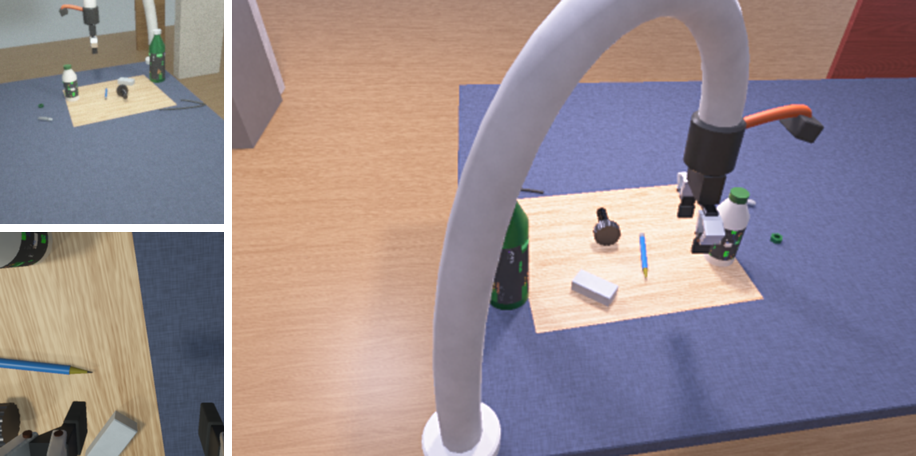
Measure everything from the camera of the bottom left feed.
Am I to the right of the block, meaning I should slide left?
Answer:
yes
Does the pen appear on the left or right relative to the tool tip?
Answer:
left
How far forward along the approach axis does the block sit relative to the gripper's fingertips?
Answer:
127 millimeters
